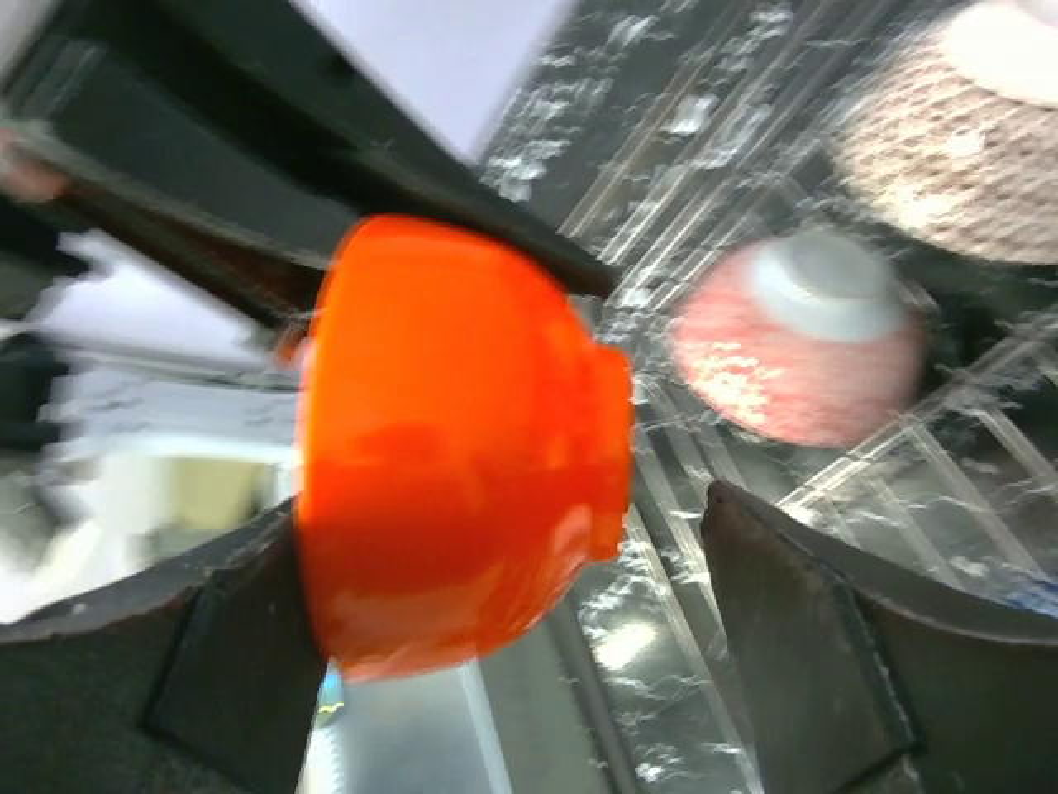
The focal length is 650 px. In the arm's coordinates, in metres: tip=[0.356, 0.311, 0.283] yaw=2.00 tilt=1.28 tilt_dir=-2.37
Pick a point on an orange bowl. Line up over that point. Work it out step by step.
Orange bowl: pixel (455, 449)
Spot straight below the gripper: (935, 530)
Gap right in the image ≈ 0.021 m, ignoring height (the point only appears left of the landing spot because of the viewpoint)
Gap up in the image ≈ 0.003 m
Image right, in the arm's axes = (cos(yaw), sin(yaw)) = (cos(2.00), sin(2.00)) = (-0.416, 0.909)
Image up, in the arm's axes = (-sin(yaw), cos(yaw)) = (-0.909, -0.416)
Move = gap right × image right + gap up × image up = 0.021 × (-0.416, 0.909) + 0.003 × (-0.909, -0.416) = (-0.011, 0.018) m
Goal = tip + move = (0.356, 0.311) + (-0.011, 0.018) = (0.345, 0.329) m
Length of the move = √((-0.011)² + 0.018²) = 0.021 m
Lined up before moving (within 0.02 m)? 0.021 ≥ 0.02, so no
